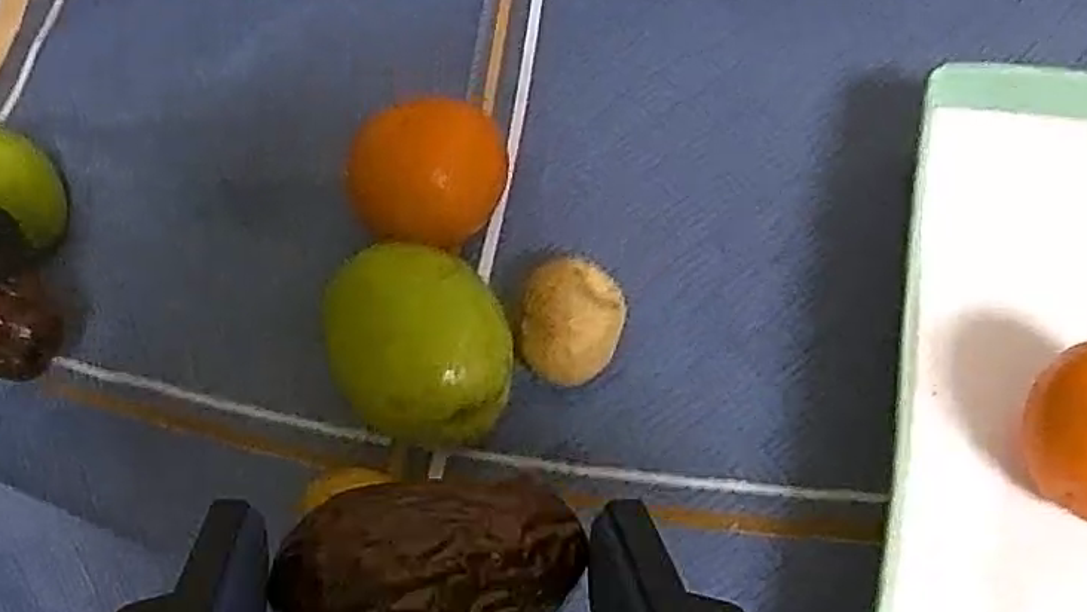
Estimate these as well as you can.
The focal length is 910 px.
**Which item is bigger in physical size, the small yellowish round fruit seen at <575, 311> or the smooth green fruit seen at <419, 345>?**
the smooth green fruit

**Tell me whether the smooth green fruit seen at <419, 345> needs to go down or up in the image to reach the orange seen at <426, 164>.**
up

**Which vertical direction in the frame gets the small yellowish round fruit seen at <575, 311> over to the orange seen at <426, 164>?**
up

